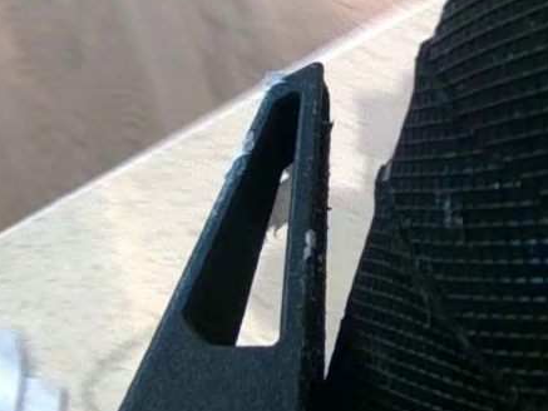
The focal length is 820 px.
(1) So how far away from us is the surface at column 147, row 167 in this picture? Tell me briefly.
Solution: The surface at column 147, row 167 sits 0.476 m from the camera.
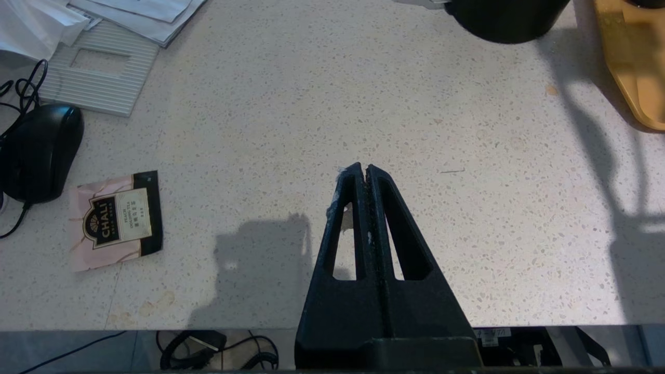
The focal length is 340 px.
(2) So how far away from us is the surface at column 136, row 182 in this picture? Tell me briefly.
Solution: The surface at column 136, row 182 sits 0.362 m from the camera.
